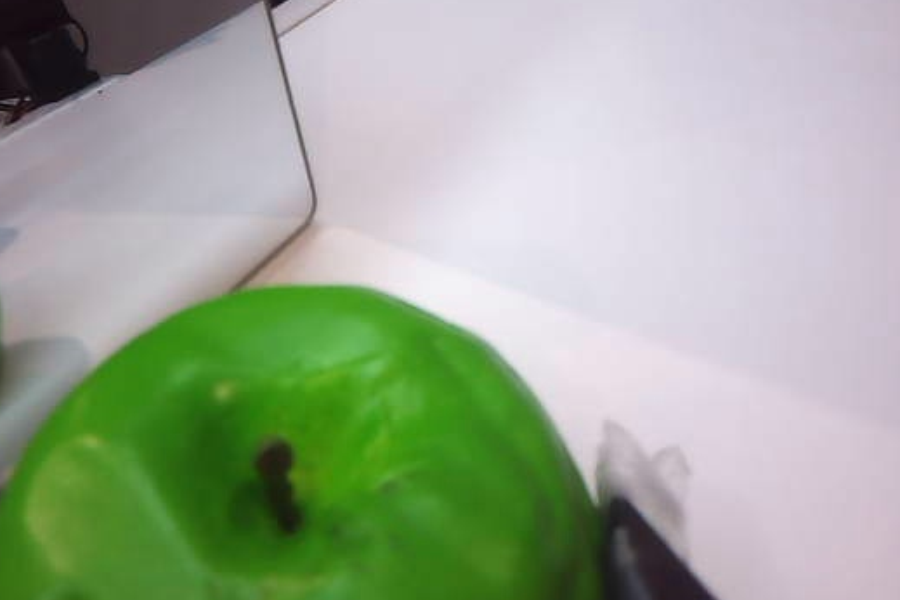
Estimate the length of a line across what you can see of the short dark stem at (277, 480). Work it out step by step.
Actual size ~ 1.0 cm
Edges: (272, 439), (283, 530)
Size in the image = sqrt((283 - 272)**2 + (530 - 439)**2) = 92 px
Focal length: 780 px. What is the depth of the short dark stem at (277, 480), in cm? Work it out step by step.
Distance = focal length * actual size / size in the image = 780 * 1.0 / 92 = 8.5 cm
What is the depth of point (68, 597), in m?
0.08
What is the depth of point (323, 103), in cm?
26.7
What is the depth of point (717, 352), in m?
0.20
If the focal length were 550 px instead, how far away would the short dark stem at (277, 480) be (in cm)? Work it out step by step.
Distance = focal length * actual size / size in the image = 550 * 1.0 / 92 = 6.0 cm
